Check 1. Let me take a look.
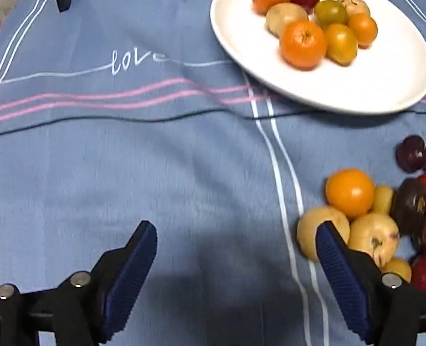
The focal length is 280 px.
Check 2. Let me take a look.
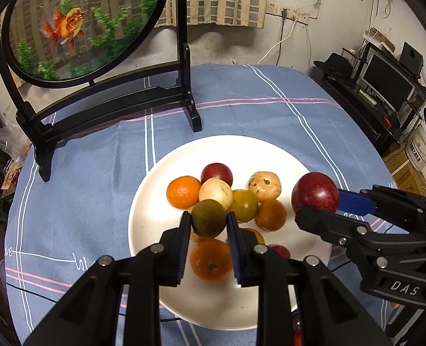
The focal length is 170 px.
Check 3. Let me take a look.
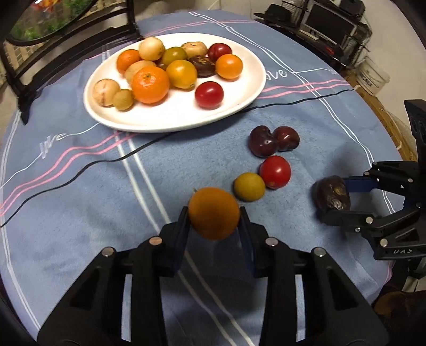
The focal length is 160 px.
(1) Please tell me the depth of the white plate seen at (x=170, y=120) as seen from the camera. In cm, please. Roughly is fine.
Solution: 17 cm
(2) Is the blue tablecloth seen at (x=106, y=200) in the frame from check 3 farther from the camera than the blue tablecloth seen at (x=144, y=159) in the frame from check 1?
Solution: no
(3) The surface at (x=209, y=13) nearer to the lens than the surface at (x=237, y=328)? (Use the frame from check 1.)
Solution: no
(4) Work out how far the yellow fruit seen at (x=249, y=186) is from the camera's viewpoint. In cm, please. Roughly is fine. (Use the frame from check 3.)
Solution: 13 cm
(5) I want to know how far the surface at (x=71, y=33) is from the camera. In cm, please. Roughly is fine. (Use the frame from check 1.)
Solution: 29 cm
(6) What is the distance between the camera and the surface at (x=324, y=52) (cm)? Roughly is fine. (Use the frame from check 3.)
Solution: 60 cm
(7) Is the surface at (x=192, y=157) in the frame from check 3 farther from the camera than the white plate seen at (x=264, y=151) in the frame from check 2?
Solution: no
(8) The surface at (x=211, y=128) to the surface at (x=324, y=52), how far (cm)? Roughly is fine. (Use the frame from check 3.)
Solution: 101 cm
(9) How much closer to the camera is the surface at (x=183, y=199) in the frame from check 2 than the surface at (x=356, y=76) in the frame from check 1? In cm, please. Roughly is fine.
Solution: 5 cm
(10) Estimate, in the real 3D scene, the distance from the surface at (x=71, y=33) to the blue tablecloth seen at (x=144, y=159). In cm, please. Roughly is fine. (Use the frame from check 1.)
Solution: 22 cm
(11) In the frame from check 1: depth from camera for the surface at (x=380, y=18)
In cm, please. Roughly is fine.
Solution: 27 cm
